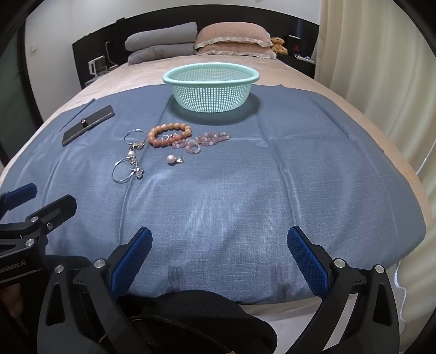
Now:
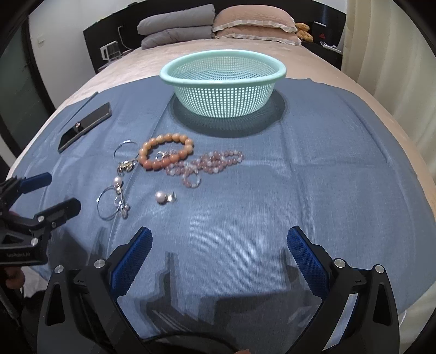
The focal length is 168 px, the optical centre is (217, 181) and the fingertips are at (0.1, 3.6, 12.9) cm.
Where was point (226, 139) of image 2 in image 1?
[216, 126]
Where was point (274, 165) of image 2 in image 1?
[254, 140]
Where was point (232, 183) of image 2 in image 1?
[224, 150]
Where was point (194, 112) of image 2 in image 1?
[189, 109]
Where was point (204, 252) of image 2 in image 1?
[209, 191]
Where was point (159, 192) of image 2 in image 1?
[170, 156]
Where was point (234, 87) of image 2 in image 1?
[221, 87]
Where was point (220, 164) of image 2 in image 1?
[214, 139]
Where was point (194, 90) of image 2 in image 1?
[190, 90]
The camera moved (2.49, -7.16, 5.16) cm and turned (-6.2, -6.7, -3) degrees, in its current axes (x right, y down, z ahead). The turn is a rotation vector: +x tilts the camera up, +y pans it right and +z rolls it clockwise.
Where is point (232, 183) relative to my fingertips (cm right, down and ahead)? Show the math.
In image 1: (224, 150)
Lens distortion: small
Corrected for the turn = (224, 150) rotated by (6.2, 6.7, 3) degrees = (247, 131)
Disparity in y = 131 - 183 = -52 px
Pixels from centre = 131 - 181 = -50 px
Depth = (focal length * move down - pixels from centre * move ahead) / disparity = (168 * (-7.16) - (-50) * 5.16) / (-52) = (-1202.88 - (-258)) / (-52) = -944.88 / (-52) = 18.2 cm
Right of the camera = (x - centre x) * depth / focal length = (232 - 217) * 18.2 / 168 = 1.6 cm
Down from the camera = (y - centre y) * depth / focal length = (183 - 181) * 18.2 / 168 = 0.2 cm
From the fingertips = (right, down, depth) - fingertips = (1.6, 0.2, 18.2) - (0.1, 3.6, 12.9) = (1.5, -3.4, 5.3) cm
Between the fingers? no
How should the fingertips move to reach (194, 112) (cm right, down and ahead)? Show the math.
In image 1: (189, 109)
Lens distortion: too large to triangulate
Depth by eye ~ 24.8 cm
Right of the camera ~ -3.6 cm
Down from the camera ~ -10.9 cm
From the fingertips = (right, down, depth) - fingertips = (-3.6, -10.9, 24.8) - (0.1, 3.6, 12.9) = (-3.7, -14.5, 11.9) cm
Between the fingers? no
